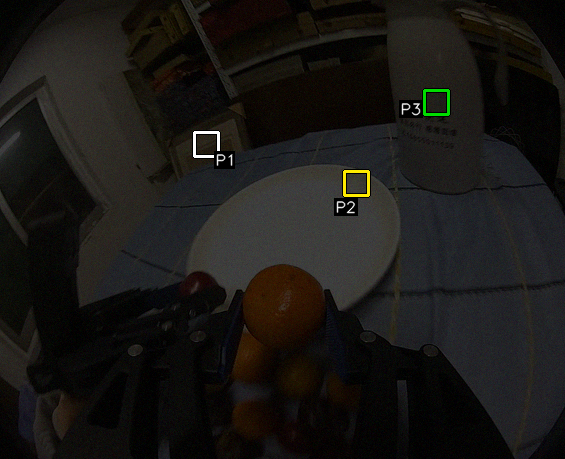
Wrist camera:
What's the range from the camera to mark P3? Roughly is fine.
Looking through the camera, mark P3 is about 6 inches away.

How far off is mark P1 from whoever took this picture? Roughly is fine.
The camera sees mark P1 at a depth of 46 inches.

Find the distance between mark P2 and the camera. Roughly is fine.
The range from the camera to mark P2 is 11 inches.

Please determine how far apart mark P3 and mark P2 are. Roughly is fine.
The straight-line distance between mark P3 and mark P2 is 6 inches.

